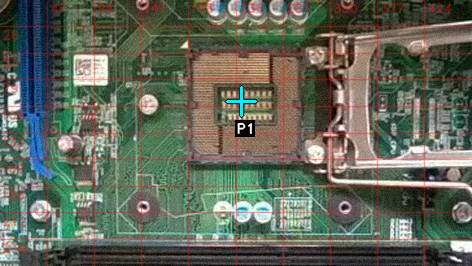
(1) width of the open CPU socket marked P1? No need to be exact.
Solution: Roughly 4 cm
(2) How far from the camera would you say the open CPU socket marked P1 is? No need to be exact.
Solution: Roughly 19 cm
